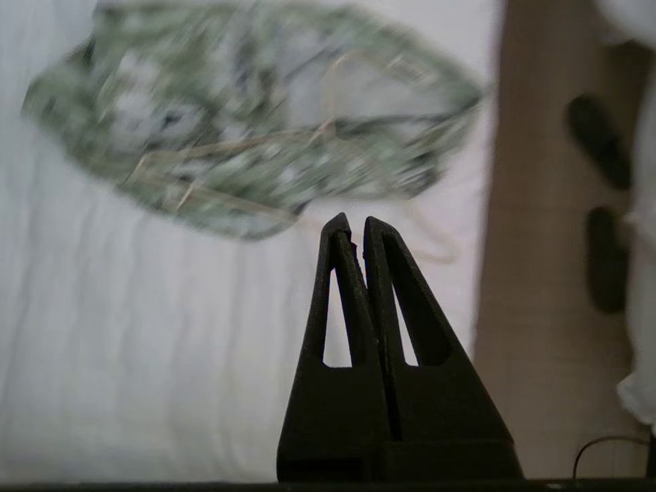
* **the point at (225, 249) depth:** 545 mm
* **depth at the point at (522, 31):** 1186 mm
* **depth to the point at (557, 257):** 1172 mm
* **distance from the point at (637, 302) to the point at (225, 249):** 805 mm
